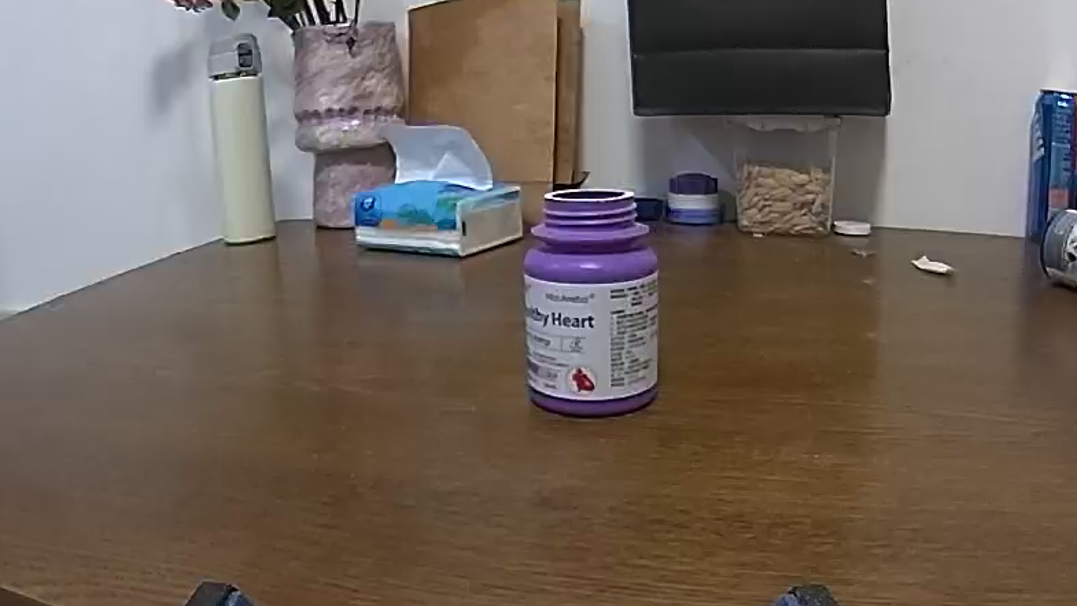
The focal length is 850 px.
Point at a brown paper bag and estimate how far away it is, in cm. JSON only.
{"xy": [502, 74], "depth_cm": 85.5}
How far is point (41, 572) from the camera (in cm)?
26.7
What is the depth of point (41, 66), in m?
1.140
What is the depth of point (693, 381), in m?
0.424
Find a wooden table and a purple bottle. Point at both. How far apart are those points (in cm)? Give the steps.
Wooden table: pixel (390, 506), depth ≈ 31.4 cm
Purple bottle: pixel (592, 303), depth ≈ 36.5 cm
Difference across the image ≈ 11.4 cm
Depth difference = 36.5 - 31.4 = 5.1 cm
Total distance = √(difference across the image² + depth difference²) = √(11.4² + 5.1²) = 12.5 cm
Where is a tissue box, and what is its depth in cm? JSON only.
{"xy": [438, 221], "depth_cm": 73.8}
